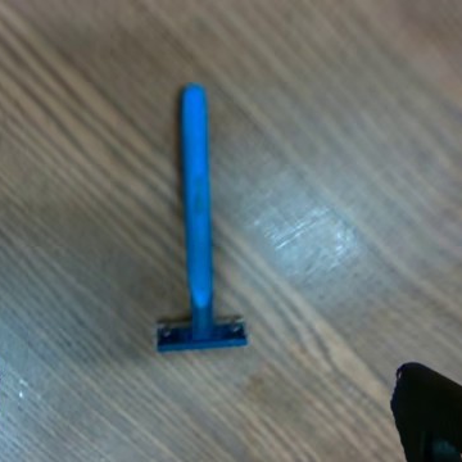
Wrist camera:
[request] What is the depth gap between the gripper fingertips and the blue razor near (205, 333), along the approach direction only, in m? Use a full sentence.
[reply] The forward offset of the blue razor from the gripper's fingertips along the tool axis is 0.071 m.
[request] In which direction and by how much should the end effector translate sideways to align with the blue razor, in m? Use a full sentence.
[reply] The lateral shift required before the jaws line up with the blue razor is 0.006 m right.
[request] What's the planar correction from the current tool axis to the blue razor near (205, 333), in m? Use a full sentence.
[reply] It's 0.006 m right and 0.046 m down in the gripper's frame.
